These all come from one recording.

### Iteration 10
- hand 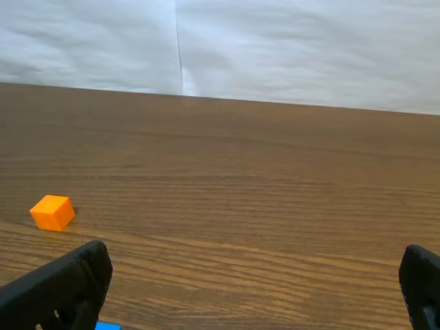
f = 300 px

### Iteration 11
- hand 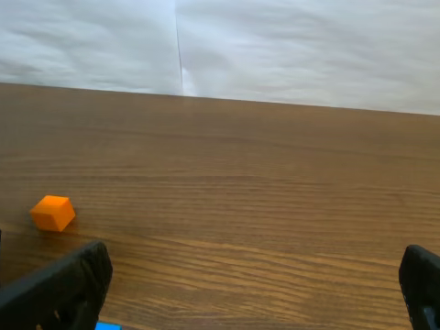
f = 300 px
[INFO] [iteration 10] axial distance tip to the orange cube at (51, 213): 172 mm

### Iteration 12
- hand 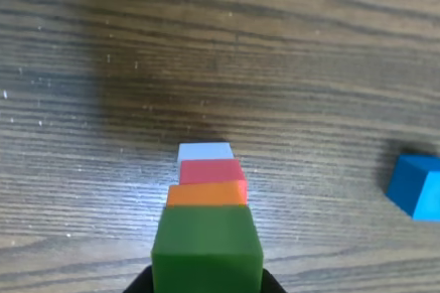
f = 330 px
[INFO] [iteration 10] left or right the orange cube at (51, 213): left
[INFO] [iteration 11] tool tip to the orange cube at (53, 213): 298 mm
